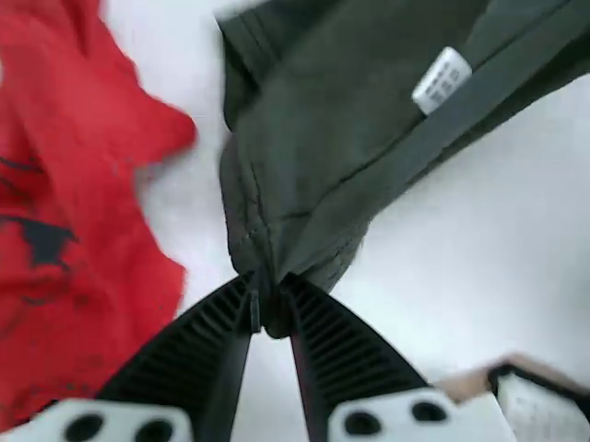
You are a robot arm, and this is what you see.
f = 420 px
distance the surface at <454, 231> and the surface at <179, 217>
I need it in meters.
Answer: 0.159 meters
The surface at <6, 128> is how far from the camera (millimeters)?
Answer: 210 millimeters
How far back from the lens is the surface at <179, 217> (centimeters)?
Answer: 24.5 centimeters
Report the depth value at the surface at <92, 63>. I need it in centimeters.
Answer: 19.0 centimeters
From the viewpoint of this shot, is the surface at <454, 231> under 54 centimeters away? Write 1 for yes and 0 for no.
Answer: 1
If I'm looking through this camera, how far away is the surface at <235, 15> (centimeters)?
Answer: 20.8 centimeters
